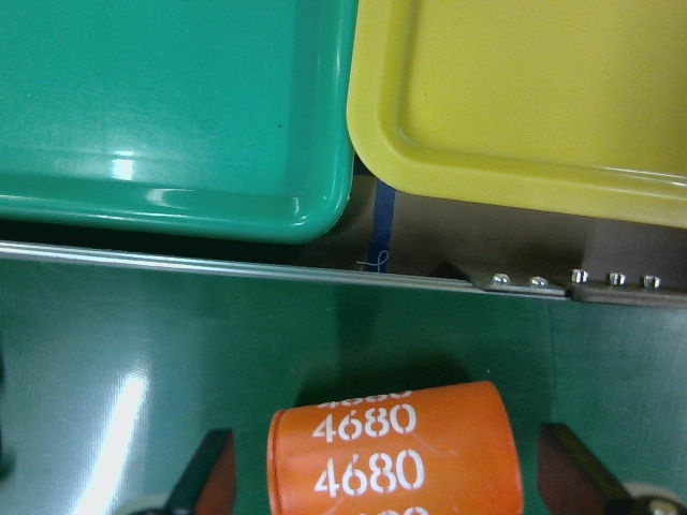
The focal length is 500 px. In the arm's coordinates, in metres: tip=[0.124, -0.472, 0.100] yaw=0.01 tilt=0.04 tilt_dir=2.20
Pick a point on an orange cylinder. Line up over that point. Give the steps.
Orange cylinder: at (430, 451)
Spot straight below the gripper: (382, 437)
Error right in the picture ≈ 0.014 m
Error up in the picture ≈ 0.001 m
Picture right, in the arm's axes = (cos(yaw), sin(yaw)) = (cos(0.01), sin(0.01)) = (1.000, 0.010)
Picture up, in the arm's axes = (-sin(yaw), cos(yaw)) = (-0.010, 1.000)
Move = error right × picture right + error up × picture up = 0.014 × (1.000, 0.010) + 0.001 × (-0.010, 1.000) = (0.014, 0.001) m
Target = tip + move = (0.124, -0.472) + (0.014, 0.001) = (0.138, -0.471) m
Distance to move = √(0.014² + 0.001²) = 0.014 m
Already lined up (within 0.02 m)? 0.014 < 0.02, so yes
